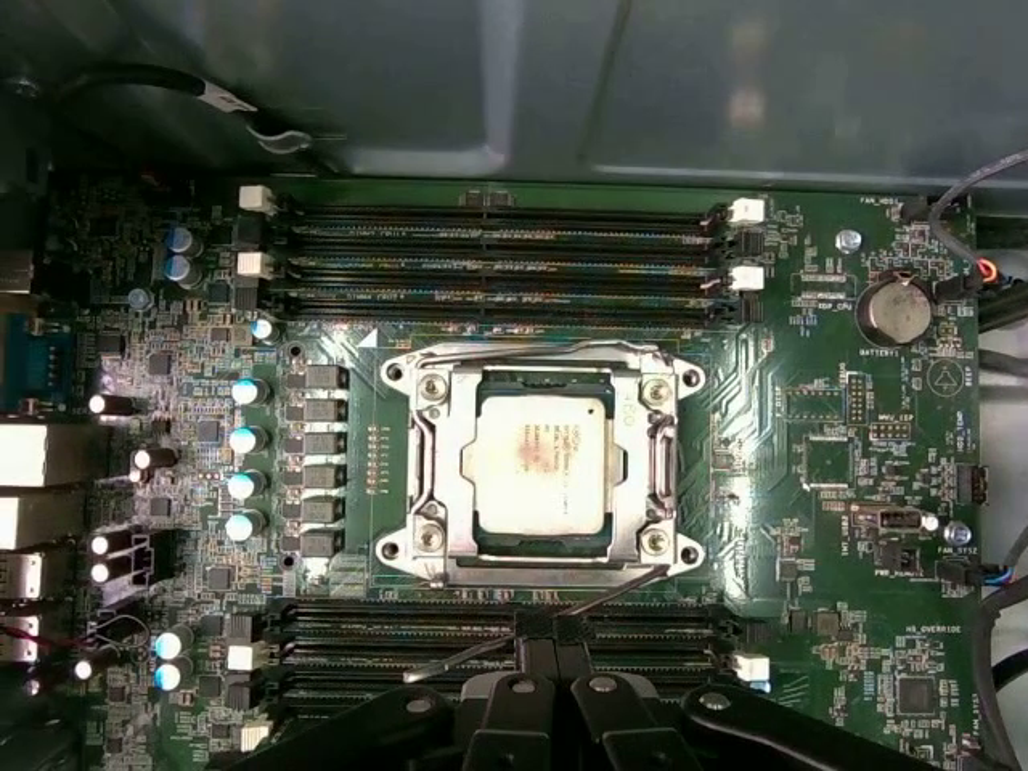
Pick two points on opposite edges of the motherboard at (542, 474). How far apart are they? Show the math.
Actual span ≈ 28.1 cm
Edges: (92, 474), (983, 474)
Span in pixels = 983 − 92 = 891 px
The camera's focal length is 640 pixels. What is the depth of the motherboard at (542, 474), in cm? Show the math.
Distance from the camera = focal length × actual span ÷ span in pixels = 640 × 28.1 ÷ 891 = 20.2 cm
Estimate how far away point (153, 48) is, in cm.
14.4
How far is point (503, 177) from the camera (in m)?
0.206
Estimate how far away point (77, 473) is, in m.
0.185
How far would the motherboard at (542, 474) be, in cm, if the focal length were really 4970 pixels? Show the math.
Distance from the camera = focal length × actual span ÷ span in pixels = 4970 × 28.1 ÷ 891 = 156.7 cm
